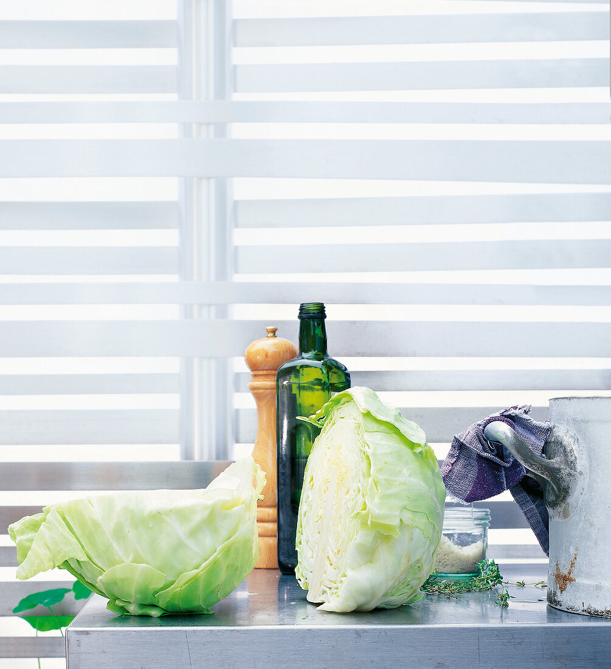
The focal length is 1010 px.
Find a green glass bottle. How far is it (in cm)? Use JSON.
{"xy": [300, 434], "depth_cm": 114.8}
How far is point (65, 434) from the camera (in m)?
1.338
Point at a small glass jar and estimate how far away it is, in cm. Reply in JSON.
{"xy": [462, 542], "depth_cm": 116.2}
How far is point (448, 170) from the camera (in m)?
1.360
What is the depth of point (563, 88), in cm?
139.0
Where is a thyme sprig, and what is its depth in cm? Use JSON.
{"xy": [470, 584], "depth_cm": 110.0}
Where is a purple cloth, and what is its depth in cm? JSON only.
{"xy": [498, 467], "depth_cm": 109.2}
